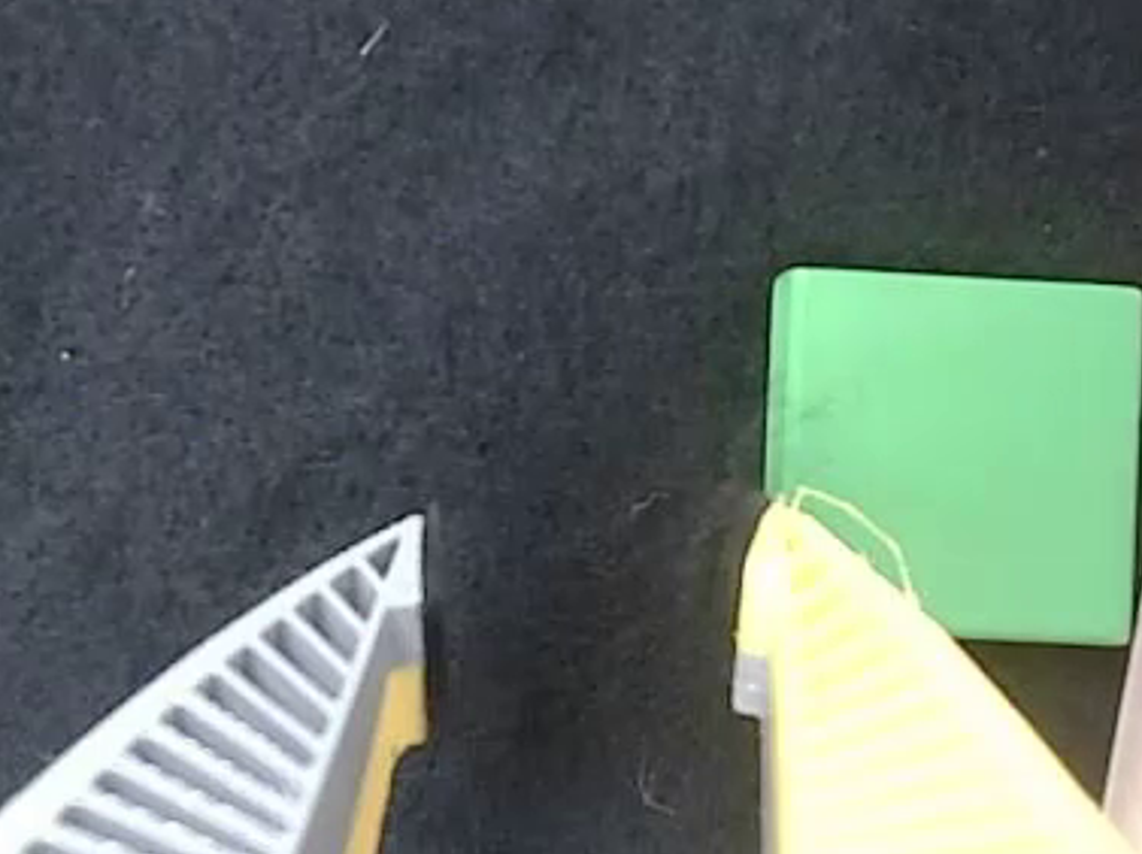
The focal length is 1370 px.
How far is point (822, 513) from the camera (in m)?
0.131
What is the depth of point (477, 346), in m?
0.138
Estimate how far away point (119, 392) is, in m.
0.137
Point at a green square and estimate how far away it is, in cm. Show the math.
Location: (958, 443)
Edge pixels: (766, 448), (1141, 464)
Size in pixels = √((1141 - 766)² + (464 - 448)²) = 375 px
True size ≈ 3.5 cm
Depth = focal length · true size / size in pixels = 1370 · 3.5 / 375 = 12.8 cm
